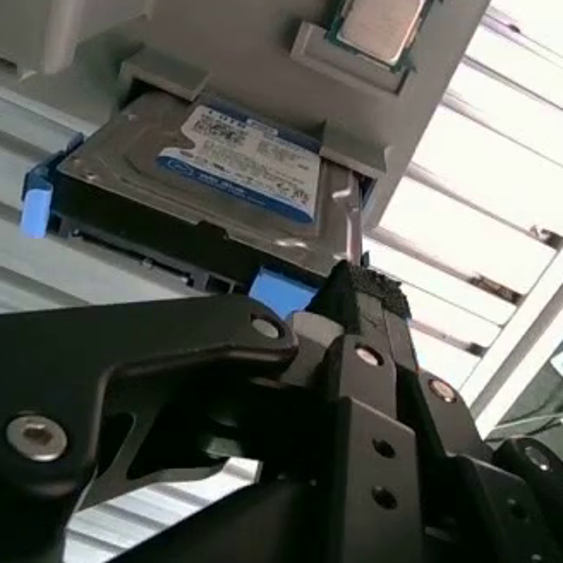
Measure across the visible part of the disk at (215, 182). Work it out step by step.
True size ≈ 10.4 cm
Edges: (80, 148), (353, 218)
Size in pixels = sqrt((353 - 80)^2 + (218 - 148)^2) = 282 px
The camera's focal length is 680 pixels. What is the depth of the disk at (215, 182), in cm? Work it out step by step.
Distance = focal length * true size / size in pixels = 680 * 10.4 / 282 = 25.1 cm
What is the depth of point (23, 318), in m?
0.087
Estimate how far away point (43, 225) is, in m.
0.207
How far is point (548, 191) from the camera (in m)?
0.361
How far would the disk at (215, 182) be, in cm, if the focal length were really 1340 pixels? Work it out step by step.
Distance = focal length * true size / size in pixels = 1340 * 10.4 / 282 = 49.4 cm
